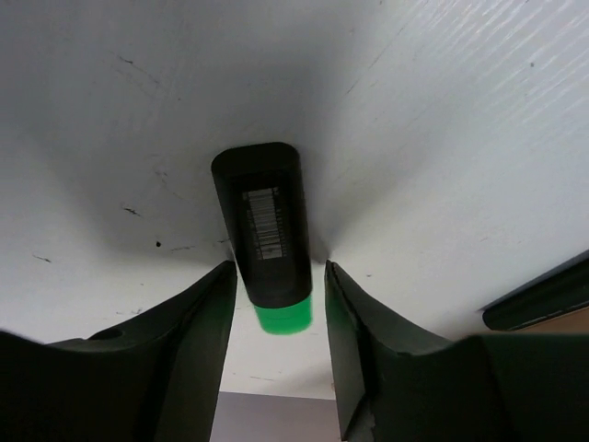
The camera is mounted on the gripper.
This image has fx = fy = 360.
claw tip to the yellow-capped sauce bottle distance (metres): Yellow-capped sauce bottle not found
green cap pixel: [285, 318]
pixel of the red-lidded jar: No red-lidded jar visible
